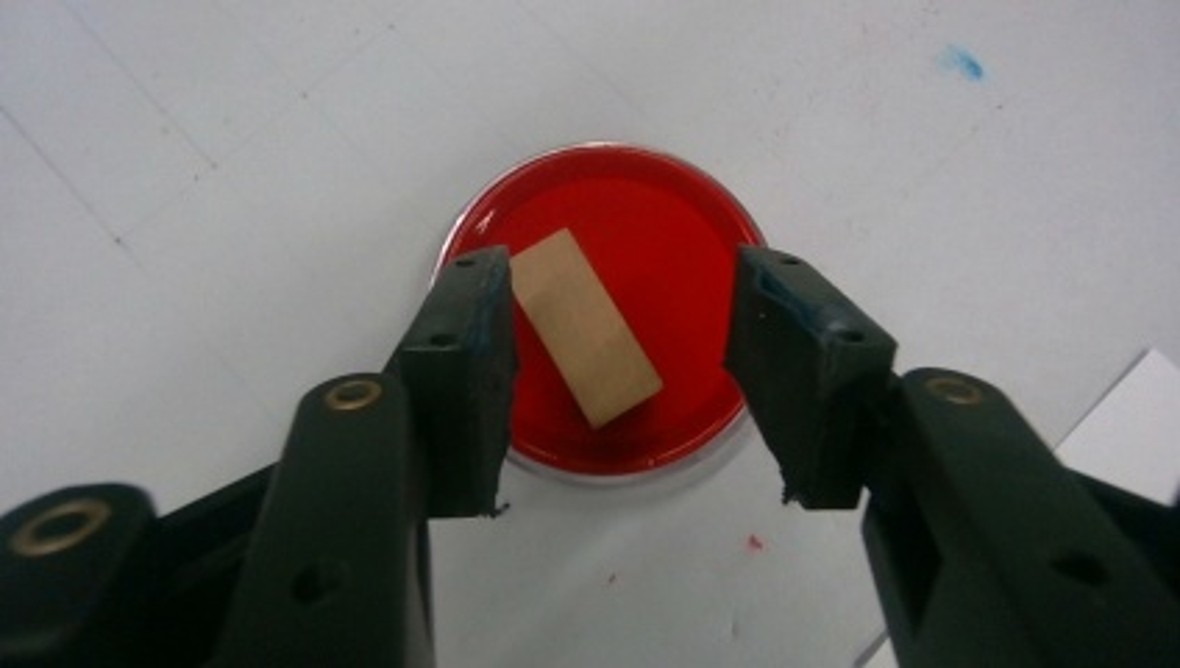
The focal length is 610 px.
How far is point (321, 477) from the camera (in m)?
0.061
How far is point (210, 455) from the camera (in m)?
0.142
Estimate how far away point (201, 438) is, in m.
0.143
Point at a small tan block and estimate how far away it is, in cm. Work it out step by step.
Location: (585, 327)
Edges: (534, 247), (628, 408)
Size in pixels = √((628 - 534)² + (408 - 247)²) = 186 px
Physical size ≈ 3.3 cm
Depth = focal length · physical size / size in pixels = 610 · 3.3 / 186 = 10.8 cm
